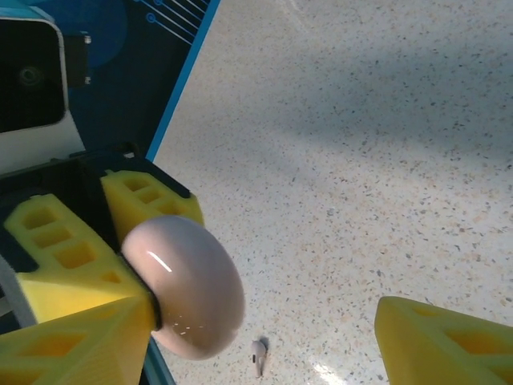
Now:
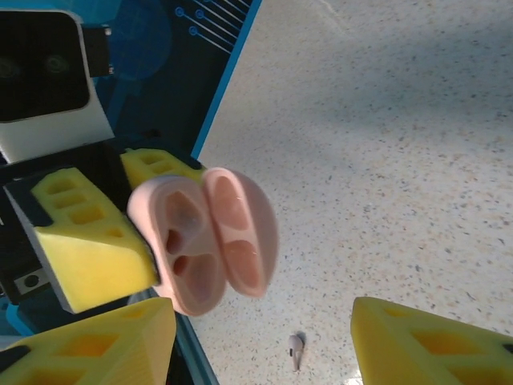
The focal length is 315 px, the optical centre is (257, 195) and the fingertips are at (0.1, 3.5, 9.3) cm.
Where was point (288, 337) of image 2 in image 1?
[251, 342]
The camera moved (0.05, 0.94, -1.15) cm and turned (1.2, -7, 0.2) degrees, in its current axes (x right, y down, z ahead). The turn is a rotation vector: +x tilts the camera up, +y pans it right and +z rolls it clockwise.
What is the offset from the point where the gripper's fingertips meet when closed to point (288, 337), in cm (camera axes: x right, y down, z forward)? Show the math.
In image 1: (251, 342)
Lens distortion: small
Corrected for the turn = (251, 342) rotated by (-1.2, 7, -0.2) degrees = (290, 351)
Parallax in y = 351 - 337 = 14 px
Pixels from centre = 351 - 195 = 156 px
Depth = (focal length × move down - pixels from centre × move ahead) / parallax = (315 × 0.94 - 156 × (-1.15)) / 14 = (296.1 - (-179.4)) / 14 = 475.5 / 14 = 34.0 cm
Right of the camera = (x - centre x) × depth / focal length = (288 - 257) × 34.0 / 315 = 3.3 cm
Down from the camera = (y - centre y) × depth / focal length = (337 - 195) × 34.0 / 315 = 15.3 cm
From the fingertips = (right, down, depth) - fingertips = (3.3, 15.3, 34.0) - (0.1, 3.5, 9.3) = (3.2, 11.8, 24.7) cm
Would closing now pinch that exact spot? no
